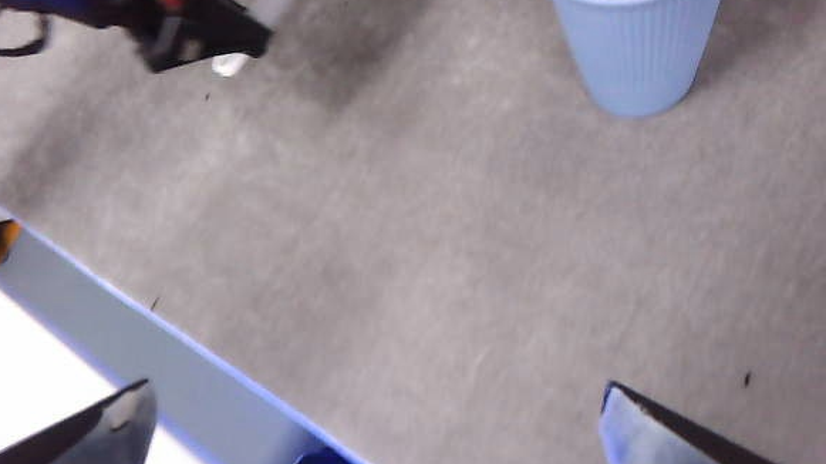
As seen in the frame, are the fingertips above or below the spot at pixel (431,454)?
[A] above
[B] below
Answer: [A]
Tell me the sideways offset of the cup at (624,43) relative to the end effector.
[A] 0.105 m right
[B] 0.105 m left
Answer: [A]
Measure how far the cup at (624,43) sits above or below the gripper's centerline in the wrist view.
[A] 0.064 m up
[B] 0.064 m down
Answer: [A]
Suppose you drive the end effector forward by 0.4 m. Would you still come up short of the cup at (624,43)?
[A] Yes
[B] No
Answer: [B]
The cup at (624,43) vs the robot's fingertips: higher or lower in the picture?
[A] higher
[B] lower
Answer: [A]
